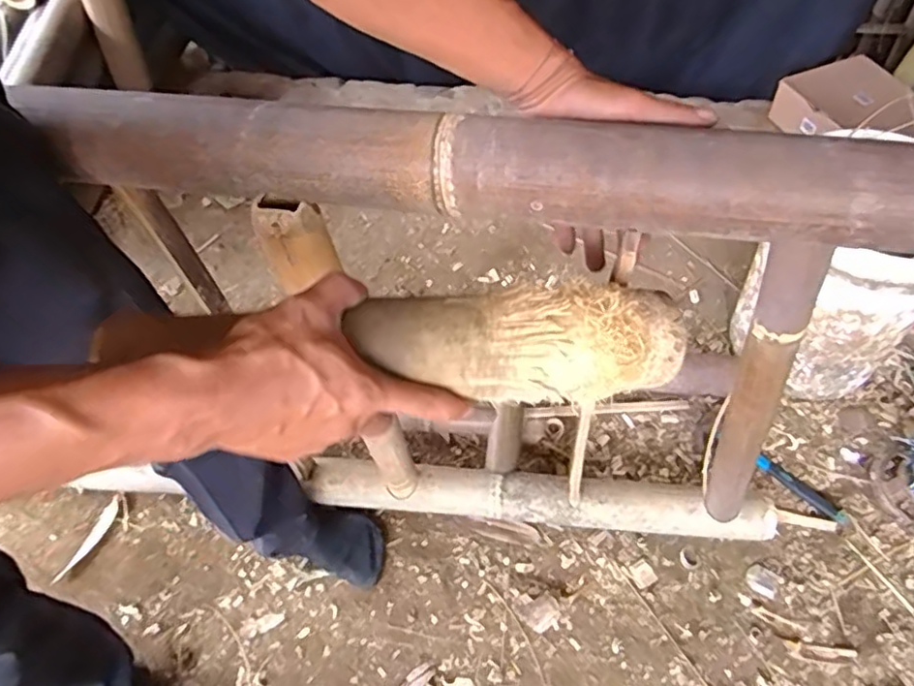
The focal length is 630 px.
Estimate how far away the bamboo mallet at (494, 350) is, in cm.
42.3
